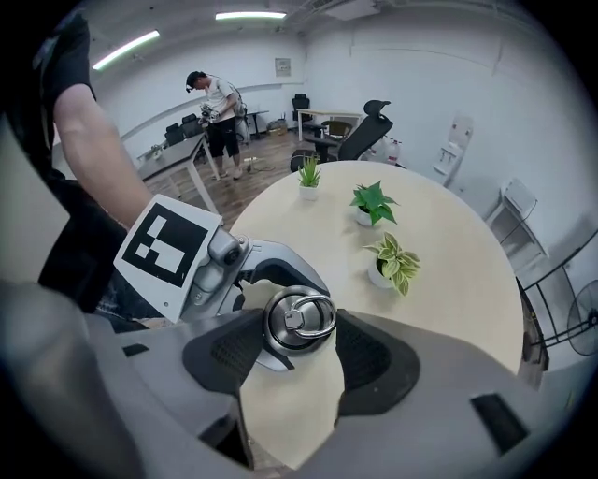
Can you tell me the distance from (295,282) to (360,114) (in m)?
3.34

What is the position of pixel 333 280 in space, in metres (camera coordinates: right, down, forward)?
(0.060, 0.073, 0.253)

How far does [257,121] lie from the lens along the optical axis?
10.179ft

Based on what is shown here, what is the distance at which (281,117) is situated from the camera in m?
3.26

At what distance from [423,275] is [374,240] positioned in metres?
0.14

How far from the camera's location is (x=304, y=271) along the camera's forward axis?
0.16 m

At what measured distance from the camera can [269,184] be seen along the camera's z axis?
5.863 ft

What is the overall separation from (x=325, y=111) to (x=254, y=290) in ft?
9.41

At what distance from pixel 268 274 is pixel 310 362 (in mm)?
150

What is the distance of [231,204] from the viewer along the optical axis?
1.59 m

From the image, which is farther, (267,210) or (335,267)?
(267,210)

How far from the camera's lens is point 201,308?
0.11 metres

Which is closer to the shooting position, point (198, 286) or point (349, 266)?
point (198, 286)

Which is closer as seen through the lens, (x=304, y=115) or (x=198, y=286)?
(x=198, y=286)

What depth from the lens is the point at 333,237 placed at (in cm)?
31.4

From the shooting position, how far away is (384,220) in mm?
343

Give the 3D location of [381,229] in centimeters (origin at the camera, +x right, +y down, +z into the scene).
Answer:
(20.3, -2.8, 32.5)
